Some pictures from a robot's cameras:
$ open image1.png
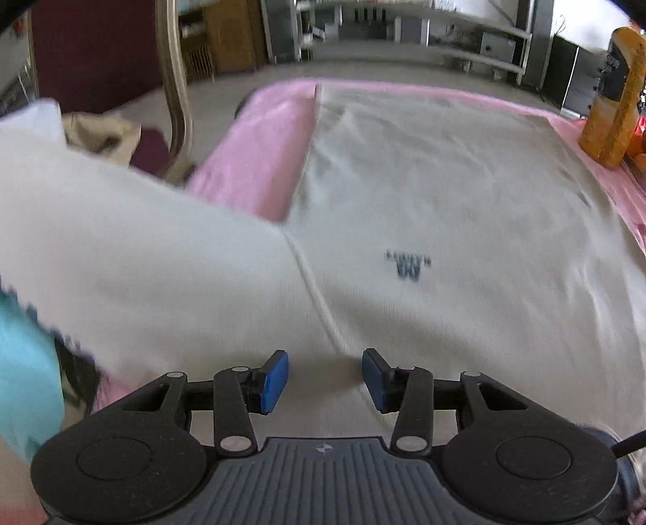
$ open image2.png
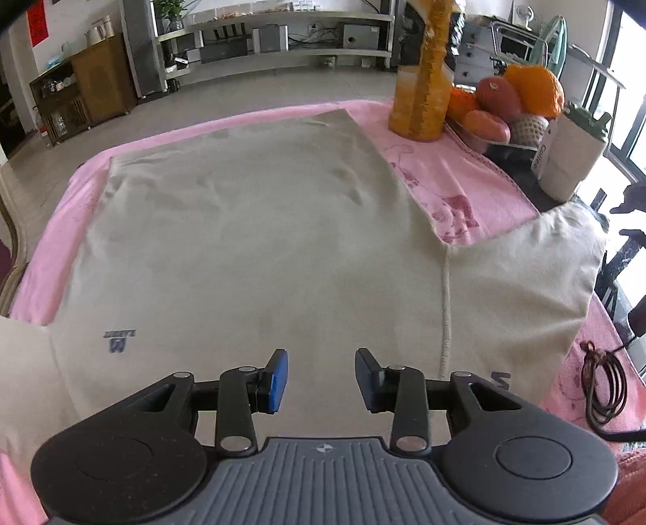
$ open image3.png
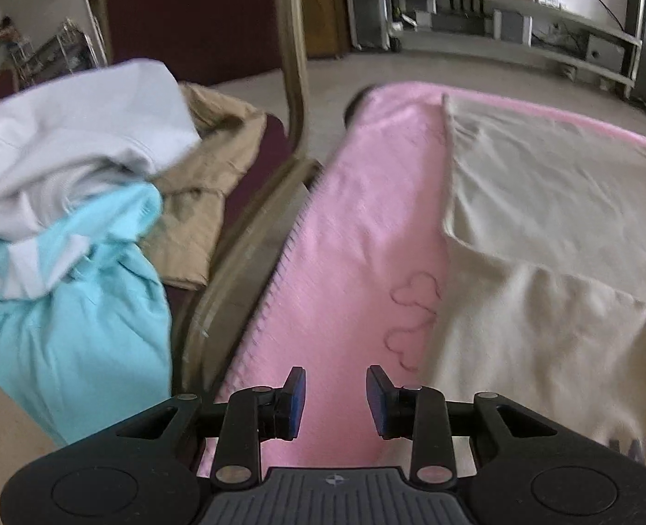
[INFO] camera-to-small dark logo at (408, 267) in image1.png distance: 20cm
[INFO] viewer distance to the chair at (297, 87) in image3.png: 37cm
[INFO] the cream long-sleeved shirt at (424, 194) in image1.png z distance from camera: 24cm
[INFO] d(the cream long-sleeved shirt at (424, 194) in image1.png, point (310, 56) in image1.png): 214cm
